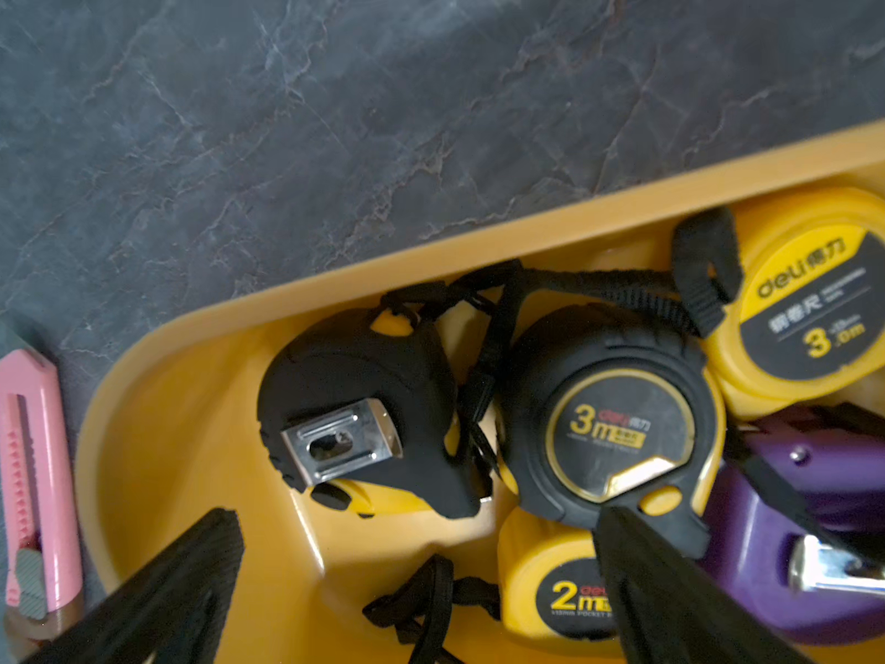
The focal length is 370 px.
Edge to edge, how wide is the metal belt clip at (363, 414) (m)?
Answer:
0.018 m
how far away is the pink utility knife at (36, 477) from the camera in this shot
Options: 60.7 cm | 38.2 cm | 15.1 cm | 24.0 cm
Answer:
15.1 cm
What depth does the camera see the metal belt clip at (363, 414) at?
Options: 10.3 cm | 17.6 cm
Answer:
10.3 cm
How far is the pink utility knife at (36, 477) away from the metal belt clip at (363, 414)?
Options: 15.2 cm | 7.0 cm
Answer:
15.2 cm
